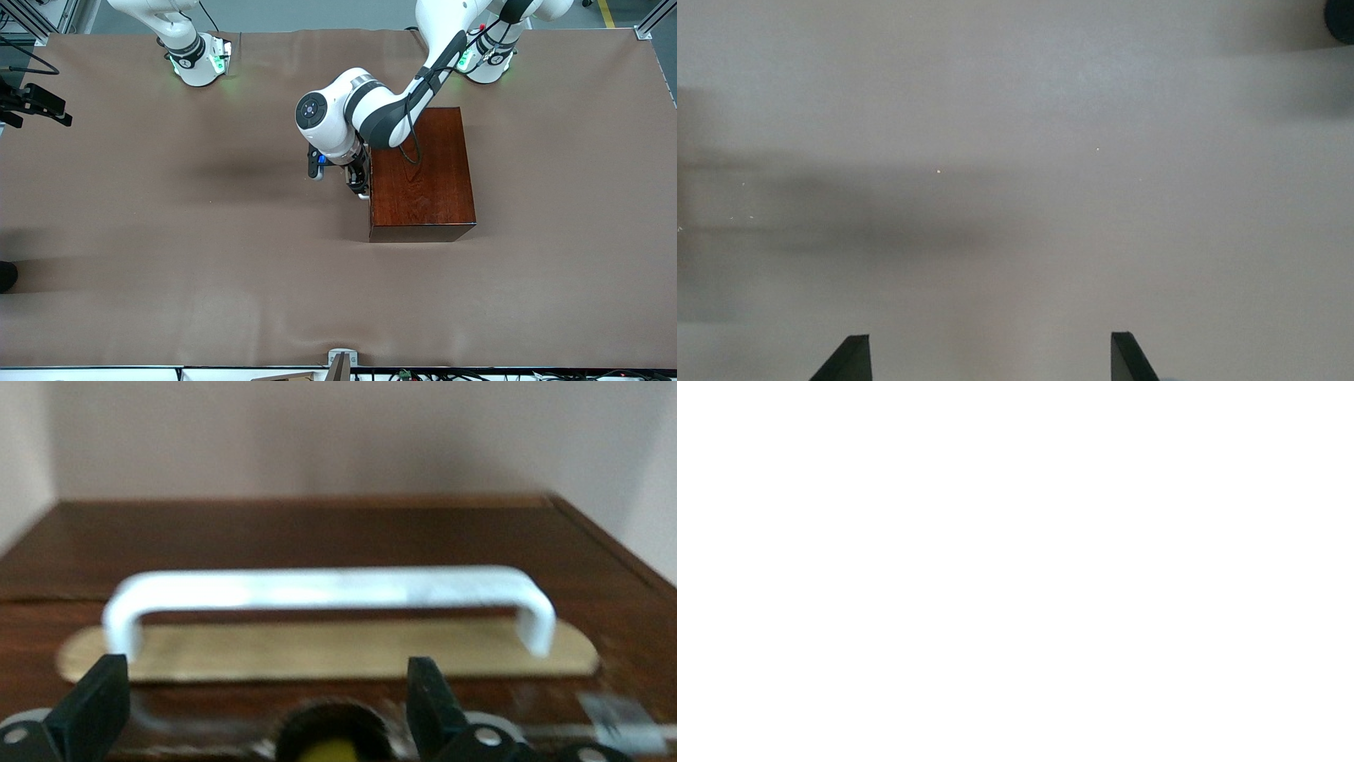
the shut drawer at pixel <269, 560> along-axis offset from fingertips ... 9 cm.
